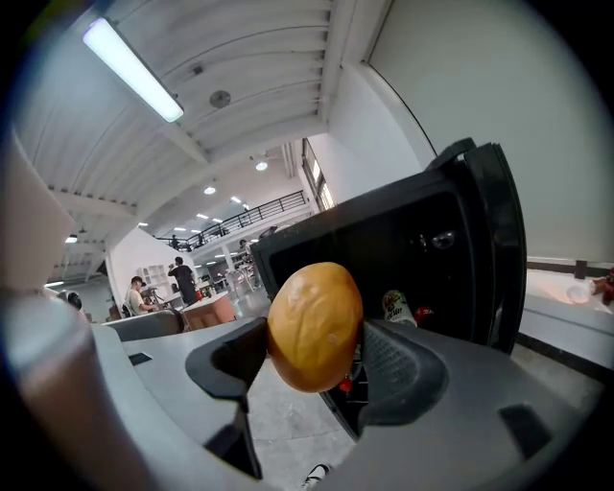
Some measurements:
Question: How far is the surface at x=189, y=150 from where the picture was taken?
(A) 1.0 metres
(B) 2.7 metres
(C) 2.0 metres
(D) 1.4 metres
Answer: (D) 1.4 metres

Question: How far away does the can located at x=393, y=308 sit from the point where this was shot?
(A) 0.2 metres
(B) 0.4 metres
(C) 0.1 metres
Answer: (B) 0.4 metres

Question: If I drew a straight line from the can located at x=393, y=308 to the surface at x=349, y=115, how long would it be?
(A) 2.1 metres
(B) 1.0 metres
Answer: (A) 2.1 metres

